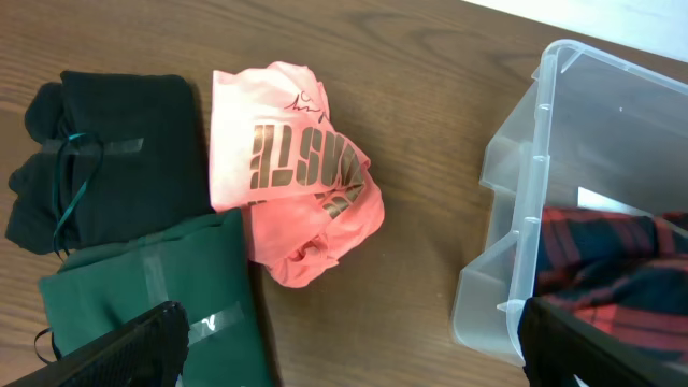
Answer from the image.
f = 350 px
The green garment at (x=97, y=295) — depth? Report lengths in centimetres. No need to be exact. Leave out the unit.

24

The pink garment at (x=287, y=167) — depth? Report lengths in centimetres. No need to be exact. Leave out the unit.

31

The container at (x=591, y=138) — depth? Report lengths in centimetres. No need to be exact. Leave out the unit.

35

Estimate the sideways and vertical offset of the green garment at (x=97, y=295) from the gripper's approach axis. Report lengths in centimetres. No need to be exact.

left: 17; down: 9

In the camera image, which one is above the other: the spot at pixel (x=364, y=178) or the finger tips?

the spot at pixel (x=364, y=178)

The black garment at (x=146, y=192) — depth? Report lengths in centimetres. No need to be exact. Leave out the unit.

29

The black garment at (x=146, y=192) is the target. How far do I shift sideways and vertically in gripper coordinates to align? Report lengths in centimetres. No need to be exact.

left: 16; down: 5

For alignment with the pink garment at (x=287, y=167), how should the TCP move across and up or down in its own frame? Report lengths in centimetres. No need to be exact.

left: 5; down: 4

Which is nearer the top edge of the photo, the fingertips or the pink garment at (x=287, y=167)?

the pink garment at (x=287, y=167)

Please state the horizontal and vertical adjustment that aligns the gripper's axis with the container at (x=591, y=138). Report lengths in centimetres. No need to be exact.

right: 25; down: 3

